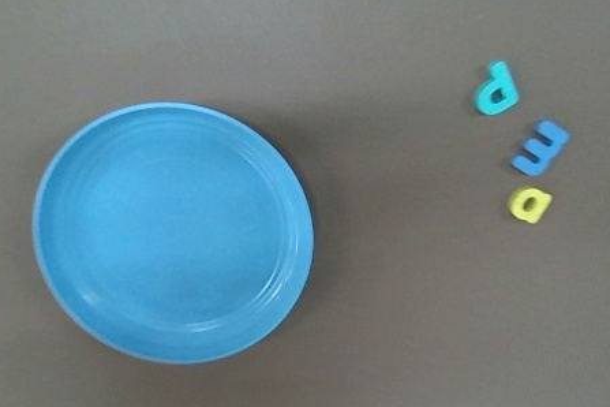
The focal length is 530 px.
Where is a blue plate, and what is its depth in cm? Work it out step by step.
Position in the image: (172, 224)
Edge pixels: (33, 232), (311, 232)
Apparent size = 311 - 33 = 278 px
Actual size ≈ 19.6 cm
Distance = focal length * actual size / apparent size = 530 * 19.6 / 278 = 37.4 cm
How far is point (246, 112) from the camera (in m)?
0.365
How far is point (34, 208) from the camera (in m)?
0.359
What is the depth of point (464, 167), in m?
0.384
